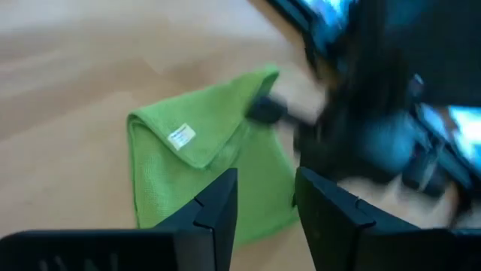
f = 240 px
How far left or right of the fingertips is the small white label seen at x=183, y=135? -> Left: 87 millimeters.
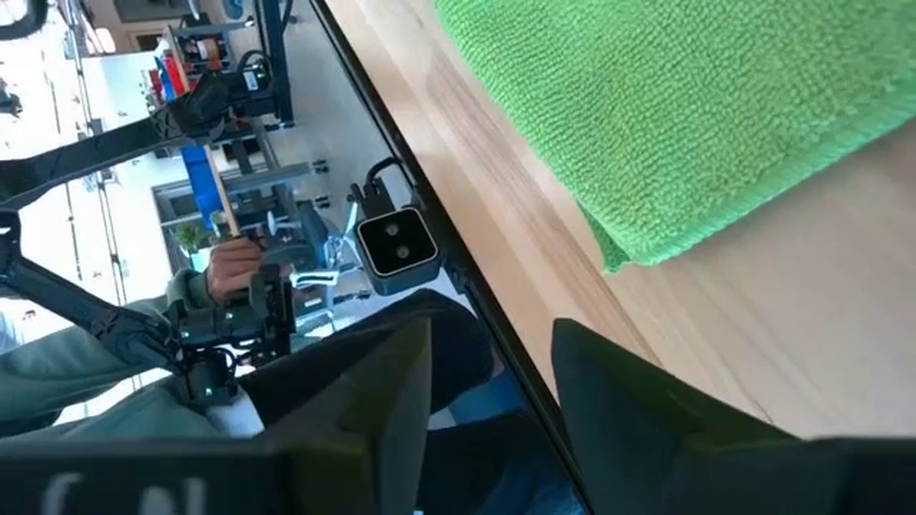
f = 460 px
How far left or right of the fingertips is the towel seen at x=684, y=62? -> Right: 52 millimeters.
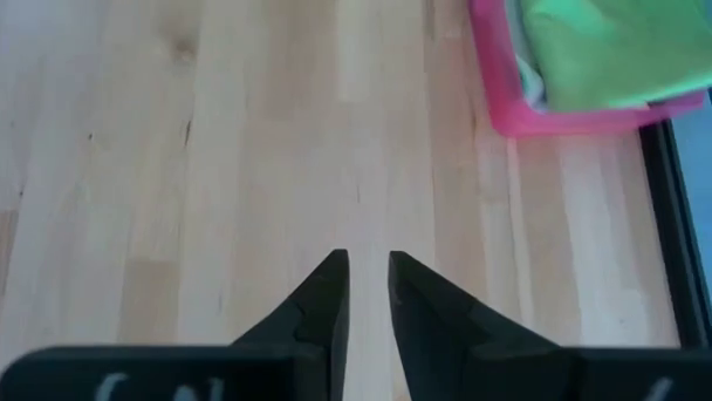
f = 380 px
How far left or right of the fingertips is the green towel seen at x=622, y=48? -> Right: 260 millimeters.
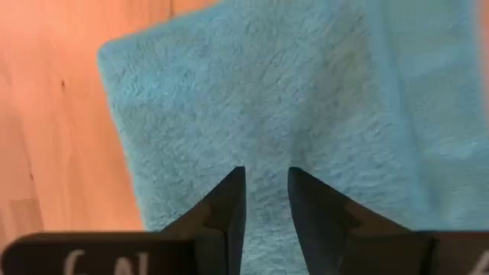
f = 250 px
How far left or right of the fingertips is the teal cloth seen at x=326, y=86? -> Right: 24 millimeters.
